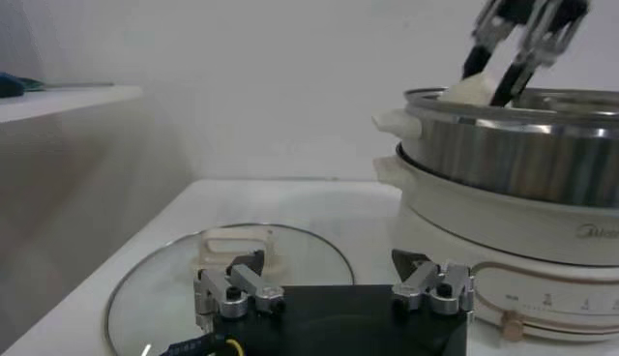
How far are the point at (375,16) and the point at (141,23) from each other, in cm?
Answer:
About 46.7 centimeters.
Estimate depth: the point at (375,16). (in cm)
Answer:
Roughly 61.1 centimeters from the viewpoint.
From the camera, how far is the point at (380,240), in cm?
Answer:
Somewhere near 49.4 centimeters.
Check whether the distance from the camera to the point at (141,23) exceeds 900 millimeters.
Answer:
no
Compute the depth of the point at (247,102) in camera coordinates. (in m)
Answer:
Maybe 0.680 meters.
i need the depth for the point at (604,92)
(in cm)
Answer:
41.4 centimeters from the camera.
